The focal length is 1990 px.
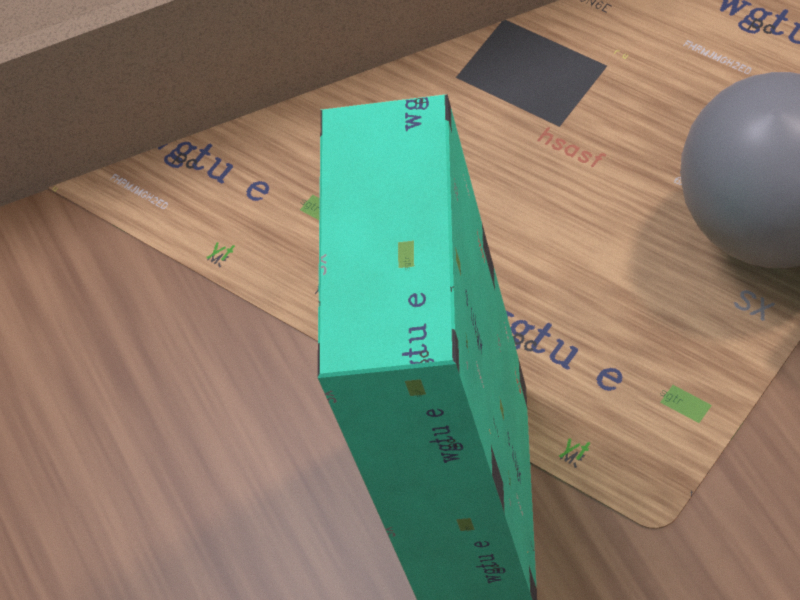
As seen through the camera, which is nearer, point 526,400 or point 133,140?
point 526,400

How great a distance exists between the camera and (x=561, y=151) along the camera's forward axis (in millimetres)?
742

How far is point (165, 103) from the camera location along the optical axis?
0.760m

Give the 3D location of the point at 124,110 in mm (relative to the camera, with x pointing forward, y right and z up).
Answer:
(756, -104, 72)

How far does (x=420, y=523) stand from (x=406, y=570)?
3.4 cm

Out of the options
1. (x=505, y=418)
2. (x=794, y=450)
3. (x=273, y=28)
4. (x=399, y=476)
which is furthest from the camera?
(x=273, y=28)

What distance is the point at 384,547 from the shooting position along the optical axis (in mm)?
672

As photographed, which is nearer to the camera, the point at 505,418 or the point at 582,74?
the point at 505,418

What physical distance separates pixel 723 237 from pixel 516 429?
98 mm

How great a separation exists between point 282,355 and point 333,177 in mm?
186

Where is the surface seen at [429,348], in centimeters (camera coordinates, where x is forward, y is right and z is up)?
(50.9, 0.8, -1.2)

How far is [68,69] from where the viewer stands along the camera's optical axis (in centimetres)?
72.9

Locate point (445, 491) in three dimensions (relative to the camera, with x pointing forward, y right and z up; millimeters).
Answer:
(568, 13, -54)

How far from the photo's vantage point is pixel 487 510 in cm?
57.9

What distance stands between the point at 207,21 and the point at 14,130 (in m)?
0.085

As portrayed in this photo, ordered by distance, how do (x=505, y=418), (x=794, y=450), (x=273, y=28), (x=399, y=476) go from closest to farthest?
(x=399, y=476) → (x=505, y=418) → (x=794, y=450) → (x=273, y=28)

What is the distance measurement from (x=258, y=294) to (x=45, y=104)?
10.6 cm

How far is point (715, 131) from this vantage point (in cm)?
66.1

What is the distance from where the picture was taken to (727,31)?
0.757 m

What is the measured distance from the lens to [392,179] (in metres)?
0.539

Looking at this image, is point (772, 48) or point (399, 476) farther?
point (772, 48)

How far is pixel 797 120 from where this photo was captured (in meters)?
0.650

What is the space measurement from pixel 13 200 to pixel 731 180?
28.7cm
